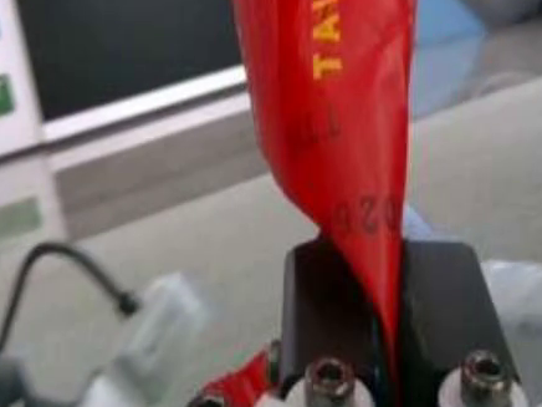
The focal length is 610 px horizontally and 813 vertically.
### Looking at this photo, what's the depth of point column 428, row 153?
approximately 96 inches

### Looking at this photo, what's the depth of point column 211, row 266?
approximately 72 inches

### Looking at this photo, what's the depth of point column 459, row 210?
approximately 69 inches

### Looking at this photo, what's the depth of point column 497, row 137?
approximately 94 inches

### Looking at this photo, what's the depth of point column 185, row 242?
approximately 84 inches

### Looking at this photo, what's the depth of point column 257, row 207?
approximately 92 inches

